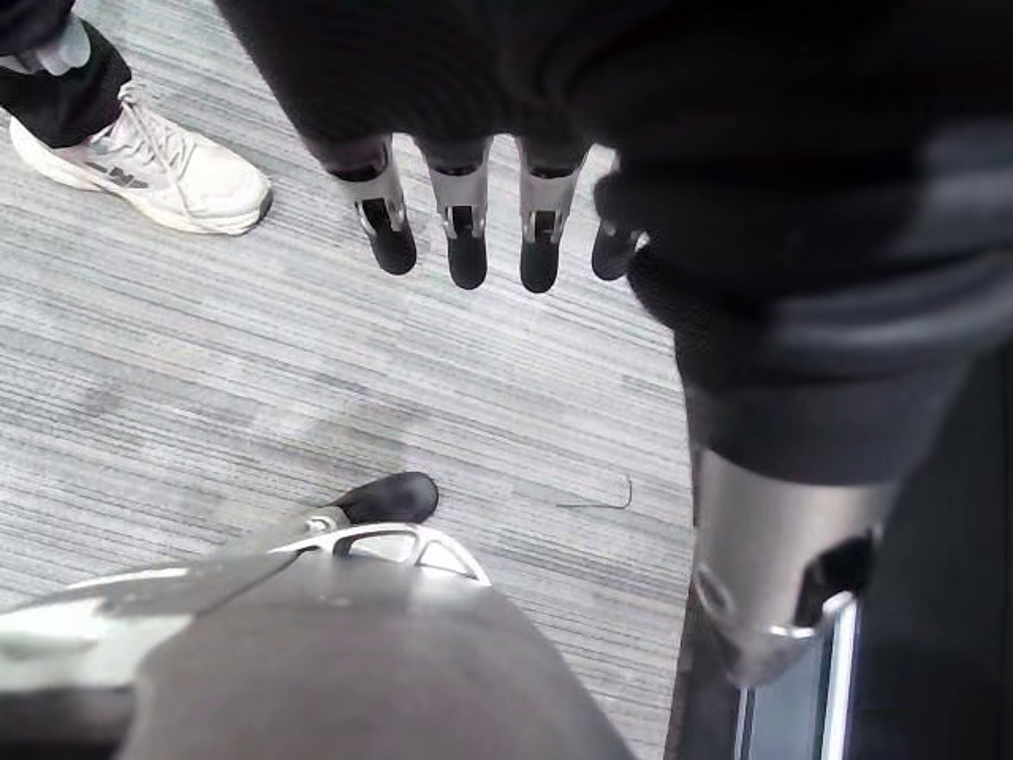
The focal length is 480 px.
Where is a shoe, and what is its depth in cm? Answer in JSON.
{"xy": [405, 497], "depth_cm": 55.7}
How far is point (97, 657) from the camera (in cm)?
13.5
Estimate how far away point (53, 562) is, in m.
0.497
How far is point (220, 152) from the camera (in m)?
0.587
